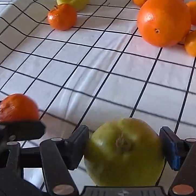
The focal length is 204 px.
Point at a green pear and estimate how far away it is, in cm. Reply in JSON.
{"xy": [124, 151], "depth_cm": 10.3}
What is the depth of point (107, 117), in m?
0.205
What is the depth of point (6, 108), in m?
0.165
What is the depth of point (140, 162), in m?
0.103
